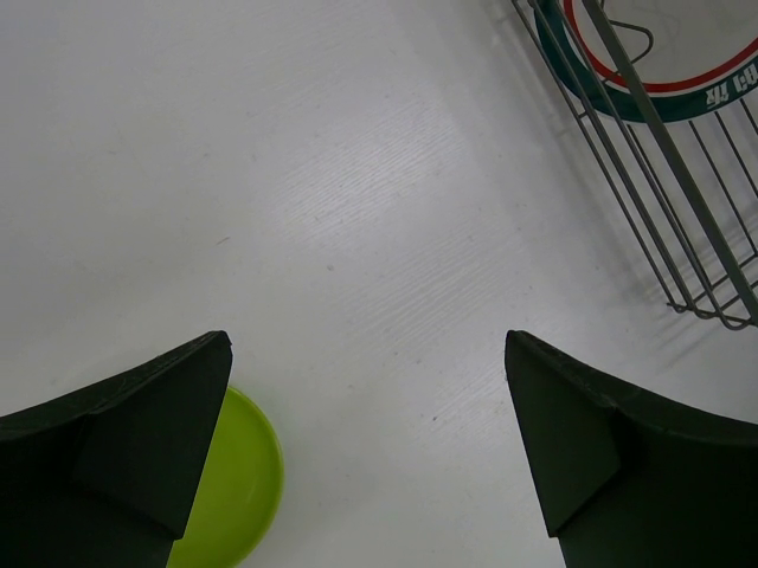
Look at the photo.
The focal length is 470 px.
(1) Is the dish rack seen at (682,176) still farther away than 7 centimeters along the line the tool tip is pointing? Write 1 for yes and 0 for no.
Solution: 1
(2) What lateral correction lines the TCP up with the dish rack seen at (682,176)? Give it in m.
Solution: right: 0.205 meters
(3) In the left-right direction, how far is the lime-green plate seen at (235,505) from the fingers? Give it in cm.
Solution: left: 10.1 centimeters
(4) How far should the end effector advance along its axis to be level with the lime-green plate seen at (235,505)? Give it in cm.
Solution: 0.8 centimeters
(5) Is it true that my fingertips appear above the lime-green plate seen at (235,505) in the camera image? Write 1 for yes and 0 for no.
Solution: 1
